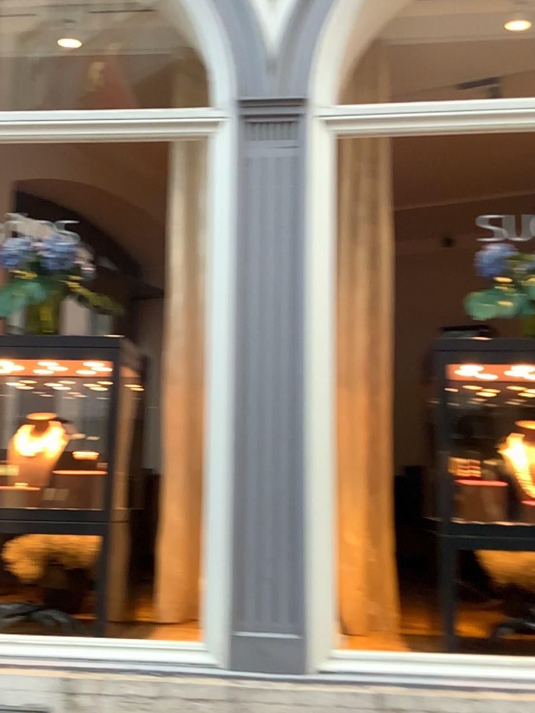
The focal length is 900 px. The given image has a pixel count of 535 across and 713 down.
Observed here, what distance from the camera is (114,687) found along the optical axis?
314 cm

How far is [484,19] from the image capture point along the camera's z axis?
428 centimetres

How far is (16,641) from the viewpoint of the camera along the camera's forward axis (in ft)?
10.6

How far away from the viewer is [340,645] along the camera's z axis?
127 inches

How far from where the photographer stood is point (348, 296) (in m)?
3.36

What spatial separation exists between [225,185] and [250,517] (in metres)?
1.24

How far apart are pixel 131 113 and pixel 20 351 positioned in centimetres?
110

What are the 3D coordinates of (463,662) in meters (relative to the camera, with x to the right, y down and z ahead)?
(0.65, 1.01, 3.07)

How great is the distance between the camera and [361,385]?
3308mm

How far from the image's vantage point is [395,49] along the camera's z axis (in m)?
4.49

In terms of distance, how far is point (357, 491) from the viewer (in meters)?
3.27

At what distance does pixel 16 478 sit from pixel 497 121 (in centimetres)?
245

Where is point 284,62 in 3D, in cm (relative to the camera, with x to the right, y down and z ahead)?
(7, -116, 350)

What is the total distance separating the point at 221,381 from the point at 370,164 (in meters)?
1.01

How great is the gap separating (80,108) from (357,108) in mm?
1775

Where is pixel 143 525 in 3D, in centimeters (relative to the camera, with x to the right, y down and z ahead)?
(-58, 79, 425)

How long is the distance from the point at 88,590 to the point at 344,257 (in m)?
2.07

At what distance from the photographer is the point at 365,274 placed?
11.0ft
